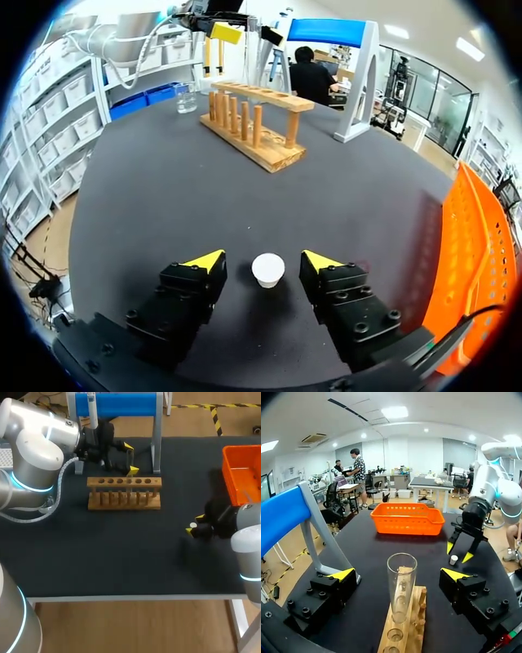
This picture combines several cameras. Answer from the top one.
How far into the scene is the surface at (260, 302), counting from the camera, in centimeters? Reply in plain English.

The surface at (260, 302) is at a depth of 10.9 cm.

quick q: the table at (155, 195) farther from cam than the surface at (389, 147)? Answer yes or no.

no

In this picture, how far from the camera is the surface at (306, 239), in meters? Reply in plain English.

Measured from the camera, the surface at (306, 239) is 0.151 m away.

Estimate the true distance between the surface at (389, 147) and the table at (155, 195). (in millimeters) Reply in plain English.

Measured in 3D, the distance from the surface at (389, 147) to the table at (155, 195) is 450 mm.

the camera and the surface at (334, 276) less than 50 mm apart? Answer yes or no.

no

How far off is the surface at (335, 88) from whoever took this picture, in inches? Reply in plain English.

The surface at (335, 88) is at a depth of 54.3 in.

